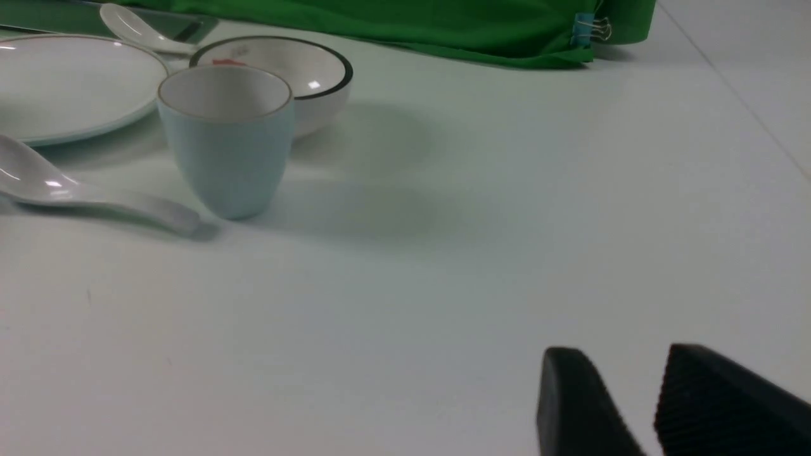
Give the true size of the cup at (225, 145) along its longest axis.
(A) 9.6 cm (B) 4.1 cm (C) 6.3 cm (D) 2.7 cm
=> A
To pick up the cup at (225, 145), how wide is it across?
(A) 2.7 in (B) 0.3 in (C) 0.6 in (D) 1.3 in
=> A
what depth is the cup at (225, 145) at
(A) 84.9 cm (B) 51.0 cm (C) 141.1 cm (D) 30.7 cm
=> D
